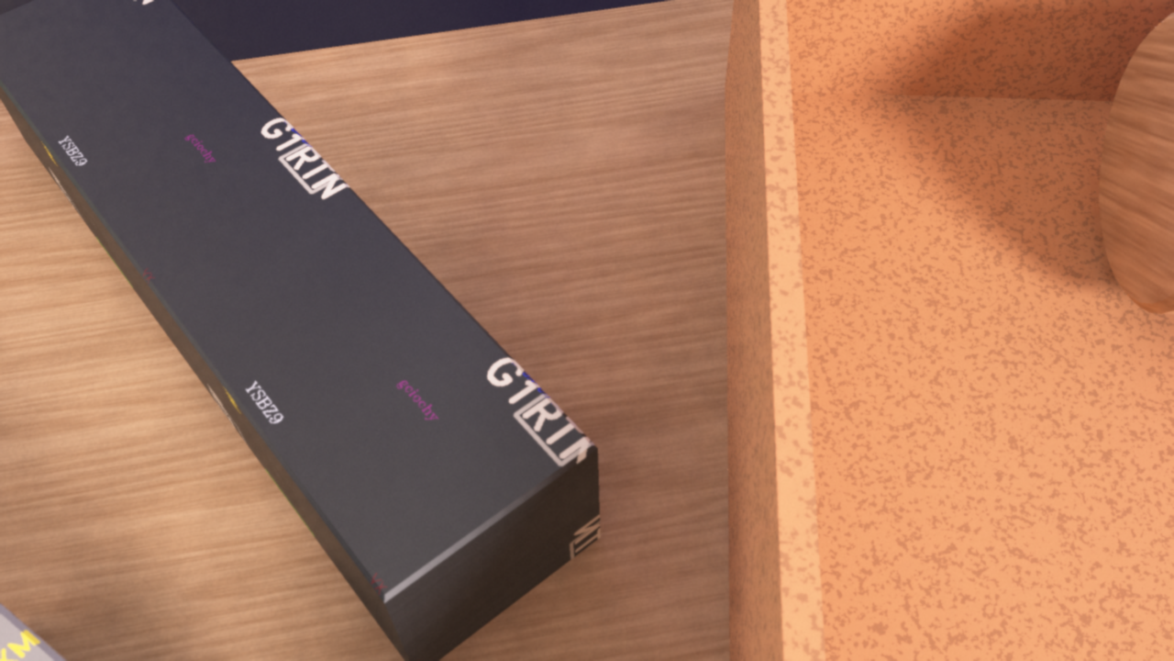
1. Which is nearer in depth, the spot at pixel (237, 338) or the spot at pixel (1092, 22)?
spot at pixel (237, 338)
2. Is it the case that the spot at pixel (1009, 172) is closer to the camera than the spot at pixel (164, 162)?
no
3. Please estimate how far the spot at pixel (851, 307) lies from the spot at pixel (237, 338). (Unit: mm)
132
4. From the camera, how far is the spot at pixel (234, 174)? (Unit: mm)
231
